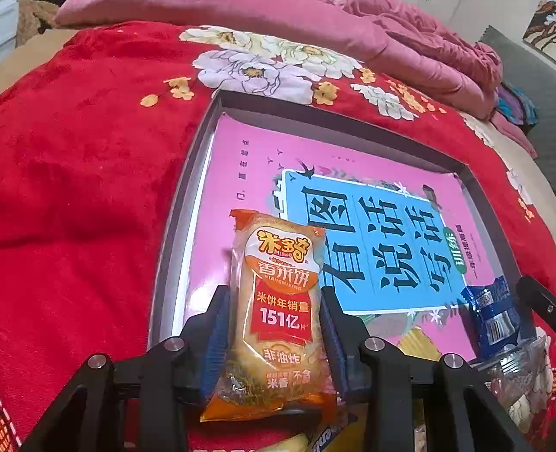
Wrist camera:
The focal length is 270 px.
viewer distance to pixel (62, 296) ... 4.3 in.
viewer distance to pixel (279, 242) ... 4.9 in.
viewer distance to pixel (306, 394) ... 3.4 in.
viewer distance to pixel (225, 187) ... 7.1 in.
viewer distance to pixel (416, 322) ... 6.2 in.
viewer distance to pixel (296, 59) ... 14.2 in.
